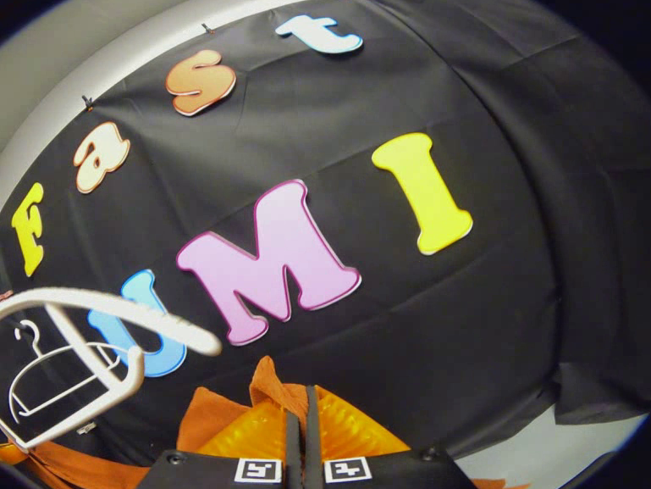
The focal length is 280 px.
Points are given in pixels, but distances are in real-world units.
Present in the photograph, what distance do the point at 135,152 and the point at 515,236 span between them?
0.989 metres

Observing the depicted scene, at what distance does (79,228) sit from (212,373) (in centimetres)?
58.3

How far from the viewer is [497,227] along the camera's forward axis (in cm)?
54.5

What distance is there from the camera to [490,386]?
1.753ft

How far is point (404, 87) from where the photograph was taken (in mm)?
560

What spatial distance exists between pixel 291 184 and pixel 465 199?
14.95 inches

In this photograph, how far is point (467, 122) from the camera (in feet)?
1.818

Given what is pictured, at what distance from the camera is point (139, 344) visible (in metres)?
0.521

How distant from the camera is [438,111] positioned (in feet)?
1.818

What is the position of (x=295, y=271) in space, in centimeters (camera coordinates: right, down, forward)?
(-5.9, 5.9, 51.9)

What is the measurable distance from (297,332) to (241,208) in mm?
310

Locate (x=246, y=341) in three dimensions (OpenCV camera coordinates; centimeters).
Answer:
(-16.2, 22.9, 51.6)

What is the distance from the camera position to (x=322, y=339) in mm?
518

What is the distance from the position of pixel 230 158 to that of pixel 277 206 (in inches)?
6.72

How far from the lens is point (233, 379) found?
0.513 m

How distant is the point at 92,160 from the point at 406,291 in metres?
0.924

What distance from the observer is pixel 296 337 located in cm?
51.7

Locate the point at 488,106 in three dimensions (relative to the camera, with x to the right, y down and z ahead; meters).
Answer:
(0.452, -0.428, 0.544)
